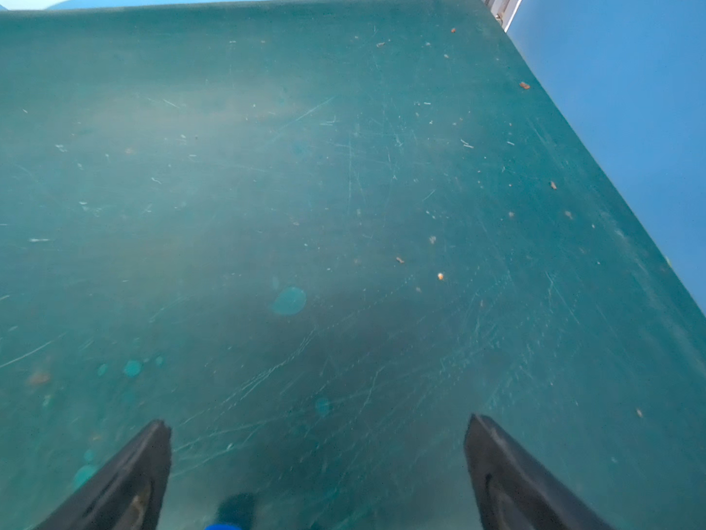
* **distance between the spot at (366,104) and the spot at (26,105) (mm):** 275
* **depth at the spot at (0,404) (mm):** 139
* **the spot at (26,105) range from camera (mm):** 225
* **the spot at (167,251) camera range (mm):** 188
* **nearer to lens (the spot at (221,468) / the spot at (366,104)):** spot at (221,468)
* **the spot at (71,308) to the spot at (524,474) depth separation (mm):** 83
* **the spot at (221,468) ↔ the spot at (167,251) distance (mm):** 117
